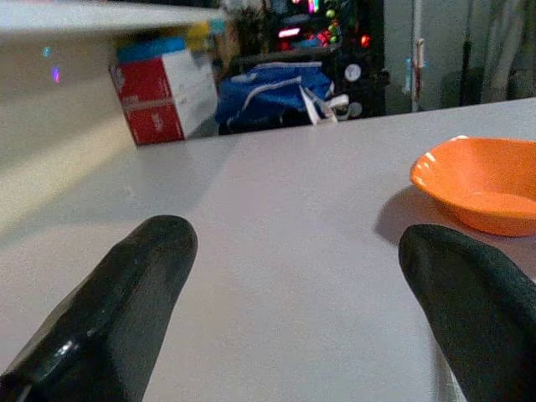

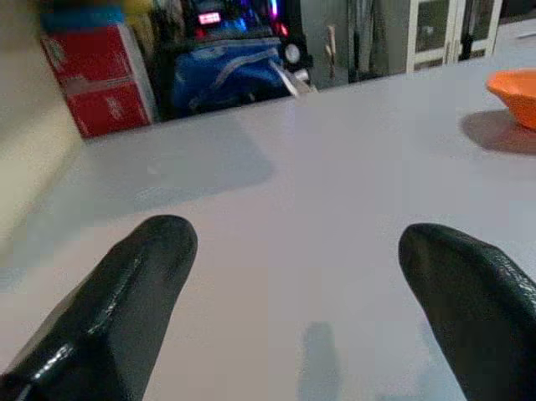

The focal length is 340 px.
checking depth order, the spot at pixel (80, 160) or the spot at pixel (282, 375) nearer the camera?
The spot at pixel (282, 375).
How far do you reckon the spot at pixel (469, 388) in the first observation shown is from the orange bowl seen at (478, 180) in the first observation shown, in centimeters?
40 cm.
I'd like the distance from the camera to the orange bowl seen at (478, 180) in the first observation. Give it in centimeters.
41 cm.
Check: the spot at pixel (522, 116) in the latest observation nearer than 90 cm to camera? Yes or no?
Yes.
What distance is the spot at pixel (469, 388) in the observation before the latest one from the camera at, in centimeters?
8 cm.
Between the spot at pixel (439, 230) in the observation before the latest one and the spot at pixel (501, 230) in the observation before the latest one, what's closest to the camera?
The spot at pixel (439, 230) in the observation before the latest one.
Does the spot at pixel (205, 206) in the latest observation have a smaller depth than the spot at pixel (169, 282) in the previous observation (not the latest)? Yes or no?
No.
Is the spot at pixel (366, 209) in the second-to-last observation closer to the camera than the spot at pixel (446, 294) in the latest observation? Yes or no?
No.
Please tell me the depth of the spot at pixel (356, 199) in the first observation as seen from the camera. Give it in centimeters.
45 cm.
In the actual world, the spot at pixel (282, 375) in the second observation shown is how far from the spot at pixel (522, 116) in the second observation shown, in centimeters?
44 cm.
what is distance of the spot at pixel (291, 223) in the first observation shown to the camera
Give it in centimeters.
43 cm.
